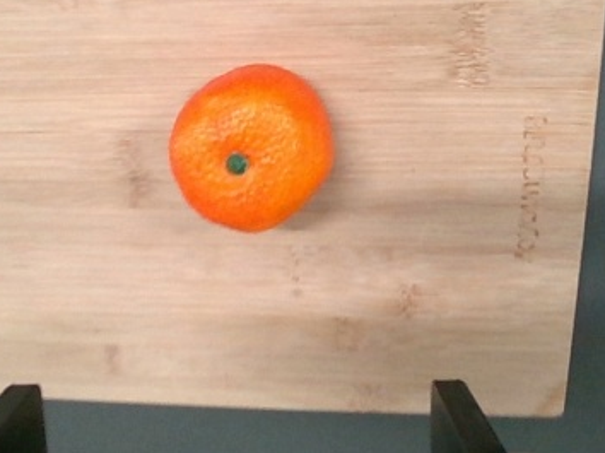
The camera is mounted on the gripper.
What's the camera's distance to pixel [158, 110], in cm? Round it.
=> 31 centimetres
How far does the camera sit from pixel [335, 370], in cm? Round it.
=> 34 centimetres
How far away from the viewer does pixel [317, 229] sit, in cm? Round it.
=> 32 centimetres
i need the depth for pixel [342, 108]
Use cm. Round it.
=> 30 centimetres
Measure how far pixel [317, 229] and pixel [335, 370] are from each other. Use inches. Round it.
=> 3 inches
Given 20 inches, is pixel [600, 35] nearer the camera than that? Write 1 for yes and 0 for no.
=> 1
